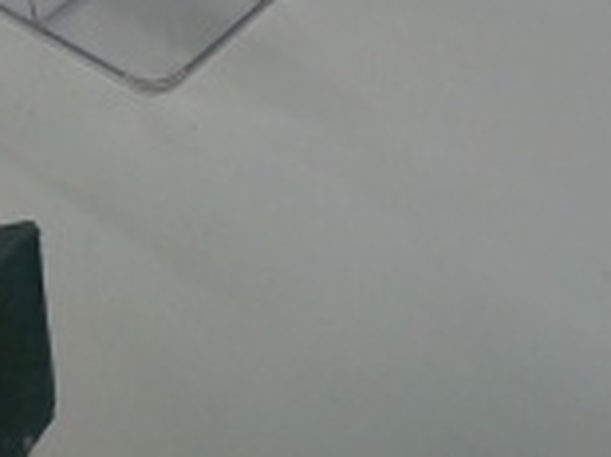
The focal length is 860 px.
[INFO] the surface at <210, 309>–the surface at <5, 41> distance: 10 cm
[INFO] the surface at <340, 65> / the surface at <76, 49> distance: 7 cm
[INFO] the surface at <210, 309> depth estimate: 19 cm
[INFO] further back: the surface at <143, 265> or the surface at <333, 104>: the surface at <333, 104>
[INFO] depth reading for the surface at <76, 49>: 23 cm
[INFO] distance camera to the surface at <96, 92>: 23 cm
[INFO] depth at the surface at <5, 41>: 23 cm
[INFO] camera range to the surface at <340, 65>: 24 cm
